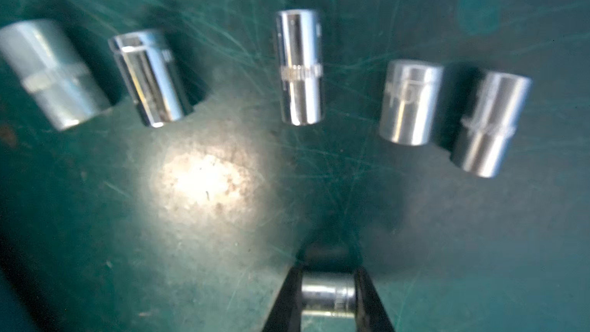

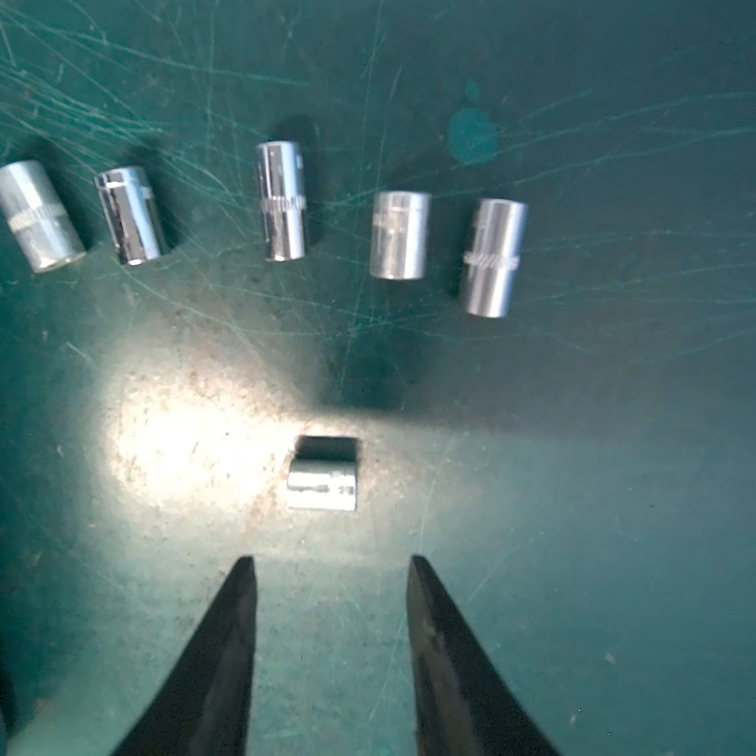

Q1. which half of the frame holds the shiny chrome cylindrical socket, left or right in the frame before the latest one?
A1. Left.

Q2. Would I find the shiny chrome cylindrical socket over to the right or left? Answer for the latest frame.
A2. Left.

